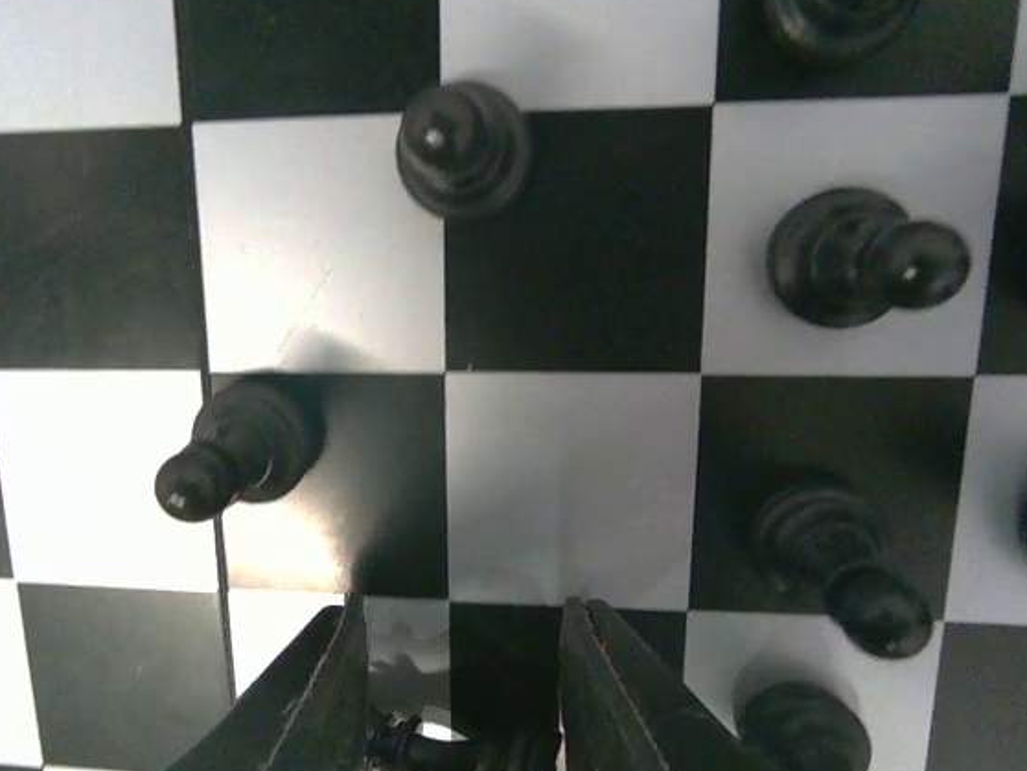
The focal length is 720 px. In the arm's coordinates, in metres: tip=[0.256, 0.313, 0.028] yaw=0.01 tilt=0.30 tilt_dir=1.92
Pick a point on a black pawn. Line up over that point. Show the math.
Black pawn: pixel (849, 258)
Where the gripper would land: (466, 628)
Error right in the picture ≈ 0.039 m
Error up in the picture ≈ 0.050 m
Picture right, in the arm's axes = (cos(yaw), sin(yaw)) = (cos(0.01), sin(0.01)) = (1.000, 0.010)
Picture up, in the arm's axes = (-sin(yaw), cos(yaw)) = (-0.010, 1.000)
Move = error right × picture right + error up × picture up = 0.039 × (1.000, 0.010) + 0.050 × (-0.010, 1.000) = (0.038, 0.050) m
Goal = tip + move = (0.256, 0.313) + (0.038, 0.050) = (0.294, 0.363) m
Length of the move = √(0.038² + 0.050²) = 0.063 m
Lined up before moving (within 0.02 m)? 0.063 ≥ 0.02, so no
